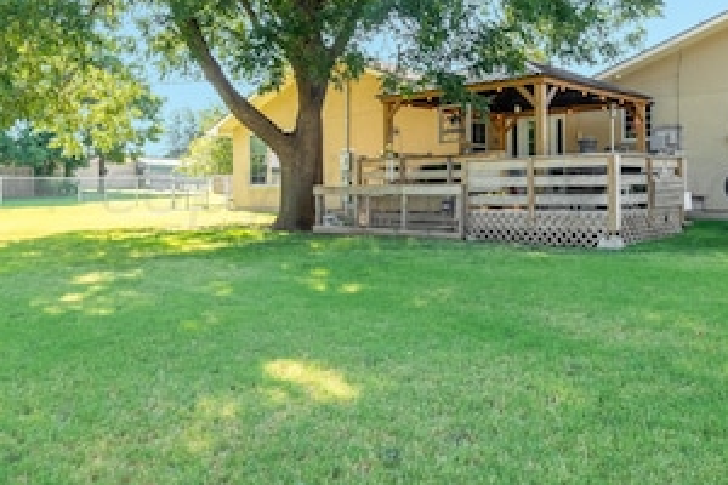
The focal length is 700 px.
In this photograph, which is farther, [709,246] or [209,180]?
[209,180]

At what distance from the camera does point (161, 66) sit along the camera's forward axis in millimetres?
15043

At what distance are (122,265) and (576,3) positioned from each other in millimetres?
9039

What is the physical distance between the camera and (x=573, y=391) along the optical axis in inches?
139

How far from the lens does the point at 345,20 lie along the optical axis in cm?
1059

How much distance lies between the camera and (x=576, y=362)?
4.06m

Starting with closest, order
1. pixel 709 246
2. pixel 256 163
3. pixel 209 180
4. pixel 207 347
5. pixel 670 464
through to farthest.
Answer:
pixel 670 464, pixel 207 347, pixel 709 246, pixel 256 163, pixel 209 180

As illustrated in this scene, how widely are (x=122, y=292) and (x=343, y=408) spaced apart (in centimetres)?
408

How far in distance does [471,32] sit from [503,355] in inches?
291

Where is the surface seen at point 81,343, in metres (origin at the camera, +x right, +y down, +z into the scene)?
(-1.82, 0.64, 4.83)

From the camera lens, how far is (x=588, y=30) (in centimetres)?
1213

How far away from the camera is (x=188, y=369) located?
164 inches

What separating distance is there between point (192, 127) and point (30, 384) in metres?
80.2

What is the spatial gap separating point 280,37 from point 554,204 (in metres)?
4.95

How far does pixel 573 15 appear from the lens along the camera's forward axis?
35.5 ft

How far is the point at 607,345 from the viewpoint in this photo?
439 centimetres

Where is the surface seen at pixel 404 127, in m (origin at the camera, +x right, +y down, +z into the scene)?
(1.04, -2.88, 17.07)

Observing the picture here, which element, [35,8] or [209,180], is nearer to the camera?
[35,8]

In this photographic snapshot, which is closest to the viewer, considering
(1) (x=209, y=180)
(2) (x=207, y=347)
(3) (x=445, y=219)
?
(2) (x=207, y=347)

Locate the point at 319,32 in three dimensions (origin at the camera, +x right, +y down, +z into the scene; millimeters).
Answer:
(-710, -3504, 11475)

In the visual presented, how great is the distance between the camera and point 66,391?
382 centimetres

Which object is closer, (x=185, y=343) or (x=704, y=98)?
(x=185, y=343)

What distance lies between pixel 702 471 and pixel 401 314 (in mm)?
3154
